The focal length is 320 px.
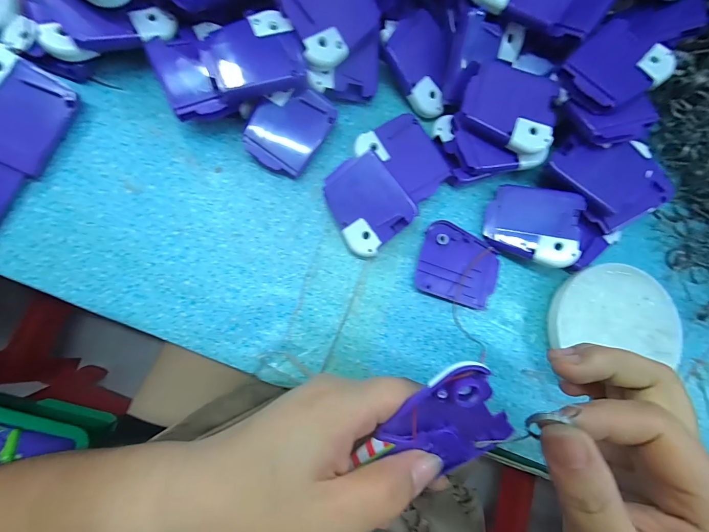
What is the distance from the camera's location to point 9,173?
0.667 feet

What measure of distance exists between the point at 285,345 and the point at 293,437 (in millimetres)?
91

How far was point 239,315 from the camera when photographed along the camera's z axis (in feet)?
0.713

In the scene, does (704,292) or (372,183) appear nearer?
(372,183)

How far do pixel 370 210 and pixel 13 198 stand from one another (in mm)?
229

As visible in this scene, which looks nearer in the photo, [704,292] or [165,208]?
[165,208]

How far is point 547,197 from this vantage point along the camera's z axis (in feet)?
0.742

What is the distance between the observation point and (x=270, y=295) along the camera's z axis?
0.728ft

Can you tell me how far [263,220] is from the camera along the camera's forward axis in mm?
228

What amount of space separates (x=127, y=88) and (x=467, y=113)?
0.777 ft

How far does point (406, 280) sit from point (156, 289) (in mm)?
169

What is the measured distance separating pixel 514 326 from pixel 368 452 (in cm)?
14.5

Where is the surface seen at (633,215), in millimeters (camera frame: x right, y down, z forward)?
(193, -35, 225)

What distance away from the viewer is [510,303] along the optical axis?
239 mm

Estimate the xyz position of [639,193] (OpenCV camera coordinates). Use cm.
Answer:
(19.4, -5.0, 22.0)

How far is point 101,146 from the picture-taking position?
0.220 metres

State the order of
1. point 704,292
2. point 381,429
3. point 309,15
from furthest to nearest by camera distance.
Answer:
point 704,292 → point 309,15 → point 381,429

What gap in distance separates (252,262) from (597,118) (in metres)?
0.248

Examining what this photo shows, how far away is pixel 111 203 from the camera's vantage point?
8.58 inches

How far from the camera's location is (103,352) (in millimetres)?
876

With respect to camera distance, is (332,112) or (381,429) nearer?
(381,429)

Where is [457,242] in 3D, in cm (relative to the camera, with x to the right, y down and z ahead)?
(7.4, -1.7, 23.5)

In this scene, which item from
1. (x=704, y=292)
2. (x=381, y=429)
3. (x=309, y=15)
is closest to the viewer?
(x=381, y=429)
